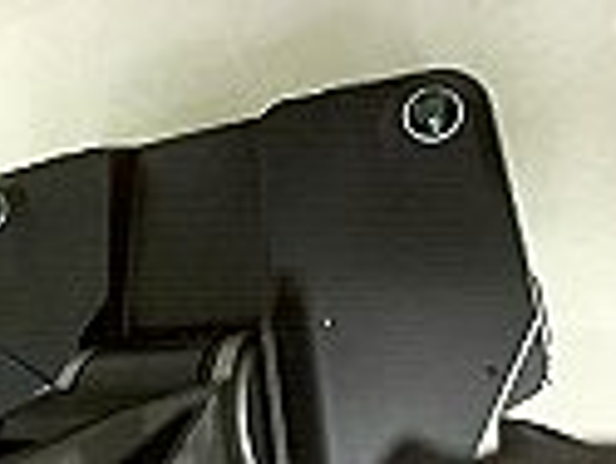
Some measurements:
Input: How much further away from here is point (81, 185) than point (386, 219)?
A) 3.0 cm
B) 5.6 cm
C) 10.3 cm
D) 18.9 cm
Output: C) 10.3 cm
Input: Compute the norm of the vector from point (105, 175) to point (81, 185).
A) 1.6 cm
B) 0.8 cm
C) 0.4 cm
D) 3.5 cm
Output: D) 3.5 cm
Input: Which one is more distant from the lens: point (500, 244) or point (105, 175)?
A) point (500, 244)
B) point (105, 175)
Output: B) point (105, 175)
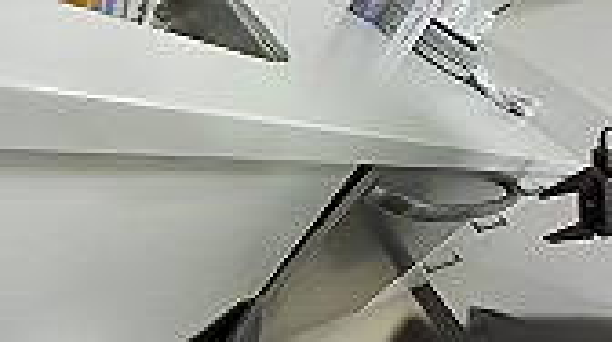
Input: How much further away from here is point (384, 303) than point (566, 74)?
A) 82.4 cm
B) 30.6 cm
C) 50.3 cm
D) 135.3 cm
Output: B) 30.6 cm
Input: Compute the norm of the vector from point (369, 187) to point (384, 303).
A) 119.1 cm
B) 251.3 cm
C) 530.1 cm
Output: A) 119.1 cm
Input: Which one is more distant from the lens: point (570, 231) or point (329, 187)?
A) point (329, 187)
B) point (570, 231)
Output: B) point (570, 231)
